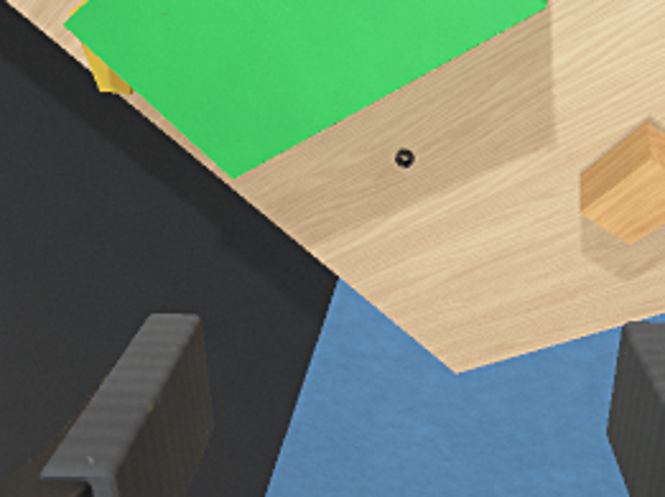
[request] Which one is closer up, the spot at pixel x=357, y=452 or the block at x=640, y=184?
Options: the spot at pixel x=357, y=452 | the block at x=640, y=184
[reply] the block at x=640, y=184
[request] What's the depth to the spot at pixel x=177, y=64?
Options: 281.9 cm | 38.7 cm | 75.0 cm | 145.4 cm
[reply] 38.7 cm
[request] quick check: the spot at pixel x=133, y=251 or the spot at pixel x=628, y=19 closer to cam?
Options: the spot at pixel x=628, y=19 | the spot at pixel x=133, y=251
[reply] the spot at pixel x=628, y=19
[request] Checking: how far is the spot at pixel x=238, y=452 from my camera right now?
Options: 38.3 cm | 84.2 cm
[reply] 84.2 cm
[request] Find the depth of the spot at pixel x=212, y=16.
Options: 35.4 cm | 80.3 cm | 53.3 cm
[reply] 35.4 cm
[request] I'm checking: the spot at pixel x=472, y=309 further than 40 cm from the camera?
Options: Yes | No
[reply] Yes
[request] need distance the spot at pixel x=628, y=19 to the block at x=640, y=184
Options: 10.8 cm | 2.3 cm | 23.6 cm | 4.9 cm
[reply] 10.8 cm
